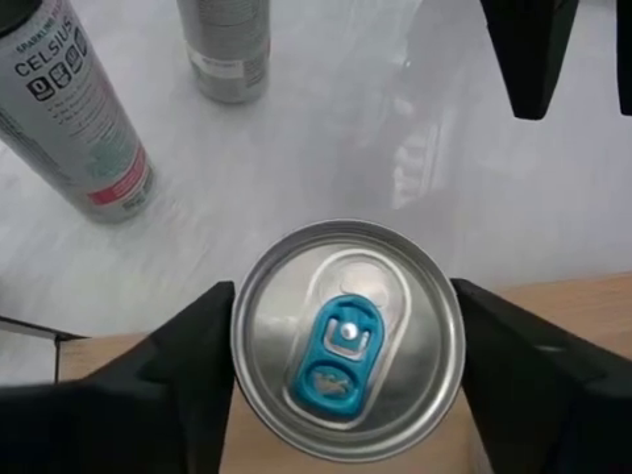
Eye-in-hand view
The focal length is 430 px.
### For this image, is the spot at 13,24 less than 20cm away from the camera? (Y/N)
Y

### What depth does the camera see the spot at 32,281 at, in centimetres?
about 25.8cm

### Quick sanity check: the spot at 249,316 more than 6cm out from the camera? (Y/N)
Y

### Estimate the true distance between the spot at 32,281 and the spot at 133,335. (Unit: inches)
about 3.8in

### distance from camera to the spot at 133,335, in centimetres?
about 21.4cm

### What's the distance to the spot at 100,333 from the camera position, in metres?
about 0.253m

